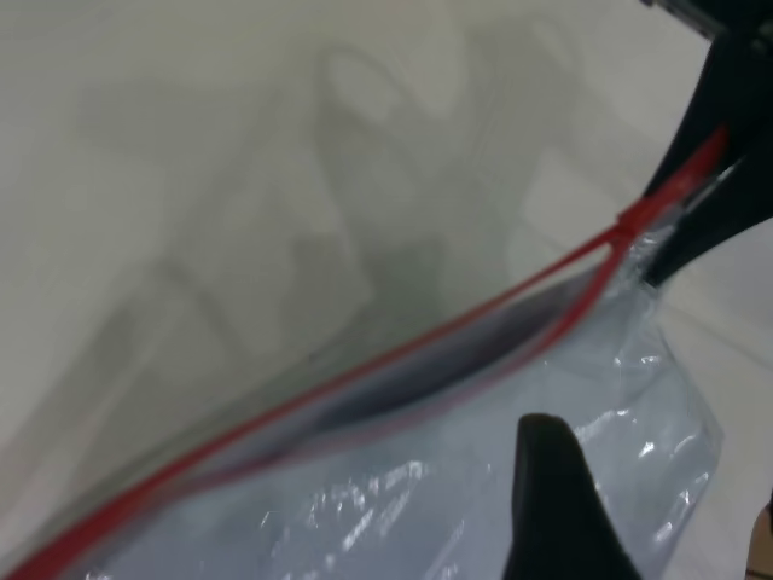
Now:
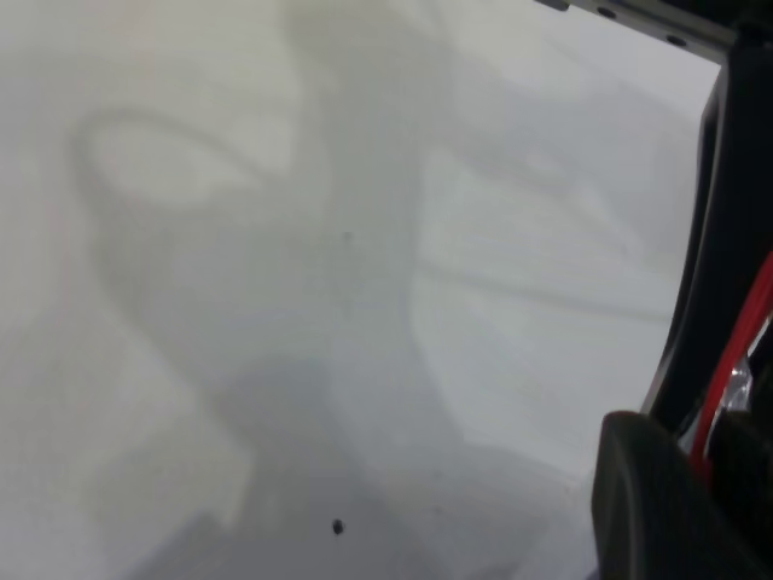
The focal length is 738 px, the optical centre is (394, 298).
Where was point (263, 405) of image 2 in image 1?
[397, 281]
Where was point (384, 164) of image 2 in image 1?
[513, 148]
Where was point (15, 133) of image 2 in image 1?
[279, 58]
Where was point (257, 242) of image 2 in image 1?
[414, 173]
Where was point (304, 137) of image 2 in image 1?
[461, 113]
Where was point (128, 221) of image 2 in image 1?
[336, 133]
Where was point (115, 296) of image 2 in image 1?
[319, 177]
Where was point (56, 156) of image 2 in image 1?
[300, 79]
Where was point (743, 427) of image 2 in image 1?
on the gripper
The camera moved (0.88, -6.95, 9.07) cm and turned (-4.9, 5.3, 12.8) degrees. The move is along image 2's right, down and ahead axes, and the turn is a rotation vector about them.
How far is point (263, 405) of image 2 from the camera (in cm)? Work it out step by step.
Same point in image 1: (397, 281)
Lens distortion: small
Without the rotation = (397, 281) rotated by (4.9, -5.3, -12.8) degrees = (318, 225)
Shift in y = 225 - 405 = -180 px
Pixels from centre = 225 - 298 = -73 px
Depth = (focal length · move down - pixels from centre · move ahead) / shift = (738 · (-6.95) - (-73) · 9.07) / (-180) = (-5129.1 - (-662.11)) / (-180) = -4466.99 / (-180) = 24.8 cm
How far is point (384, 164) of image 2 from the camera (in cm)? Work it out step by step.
Same point in image 1: (513, 148)
Lens distortion: small
Without the rotation = (513, 148) rotated by (4.9, -5.3, -12.8) degrees = (403, 67)
Shift in y = 67 - 164 = -97 px
Pixels from centre = 67 - 298 = -231 px
Depth = (focal length · move down - pixels from centre · move ahead) / shift = (738 · (-6.95) - (-231) · 9.07) / (-97) = (-5129.1 - (-2095.17)) / (-97) = -3033.93 / (-97) = 31.3 cm
